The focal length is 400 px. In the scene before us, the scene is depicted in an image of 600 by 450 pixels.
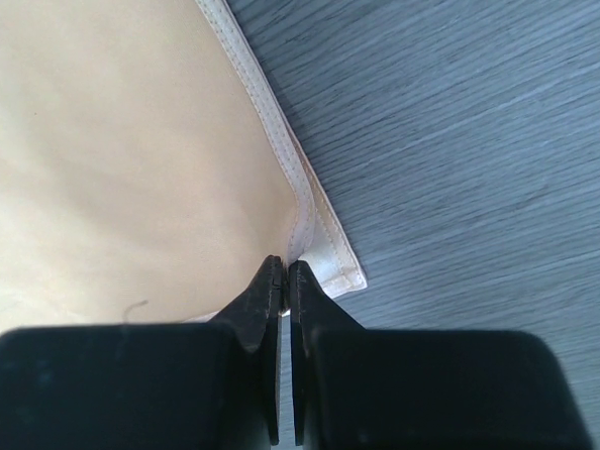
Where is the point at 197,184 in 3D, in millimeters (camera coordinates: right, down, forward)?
(-43, -17, 166)

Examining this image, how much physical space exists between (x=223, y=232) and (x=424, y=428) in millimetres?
153

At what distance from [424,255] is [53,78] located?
0.523 ft

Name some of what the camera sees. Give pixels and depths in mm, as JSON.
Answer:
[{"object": "cloth", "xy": [122, 151], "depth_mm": 162}]

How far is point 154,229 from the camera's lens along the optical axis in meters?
0.181

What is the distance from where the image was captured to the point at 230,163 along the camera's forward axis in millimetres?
158

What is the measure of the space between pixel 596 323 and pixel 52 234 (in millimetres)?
251

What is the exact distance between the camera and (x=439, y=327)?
176 millimetres

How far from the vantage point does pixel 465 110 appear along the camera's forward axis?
5.10 inches

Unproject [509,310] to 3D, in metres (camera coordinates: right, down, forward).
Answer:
(0.088, 0.036, 0.167)

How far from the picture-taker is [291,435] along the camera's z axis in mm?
232

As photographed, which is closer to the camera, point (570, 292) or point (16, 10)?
point (16, 10)

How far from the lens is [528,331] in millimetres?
171

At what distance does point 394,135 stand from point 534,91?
45mm

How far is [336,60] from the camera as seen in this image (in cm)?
12.7

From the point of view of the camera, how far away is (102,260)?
0.196 metres

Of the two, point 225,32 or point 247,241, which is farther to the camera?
point 247,241

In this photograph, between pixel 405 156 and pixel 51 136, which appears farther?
pixel 51 136
